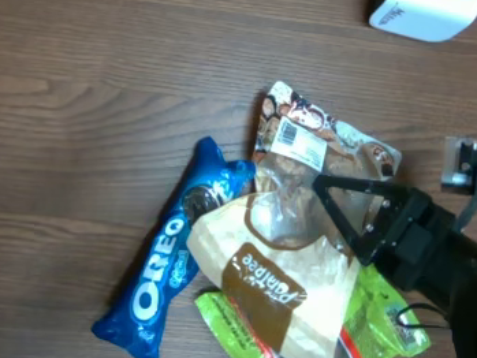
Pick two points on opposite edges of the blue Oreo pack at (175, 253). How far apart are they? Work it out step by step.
Physical size: about 17.6 cm
Endpoints: (122, 347), (228, 163)
Apparent size = sqrt((228 - 122)^2 + (347 - 163)^2) = 212 px
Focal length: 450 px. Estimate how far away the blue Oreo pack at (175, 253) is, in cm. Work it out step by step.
Depth = focal length * physical size / apparent size = 450 * 17.6 / 212 = 37.4 cm
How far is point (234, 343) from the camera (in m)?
0.389
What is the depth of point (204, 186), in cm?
38.8
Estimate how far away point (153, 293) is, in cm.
36.6
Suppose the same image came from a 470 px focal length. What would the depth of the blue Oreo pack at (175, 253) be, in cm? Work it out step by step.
Depth = focal length * physical size / apparent size = 470 * 17.6 / 212 = 39.0 cm
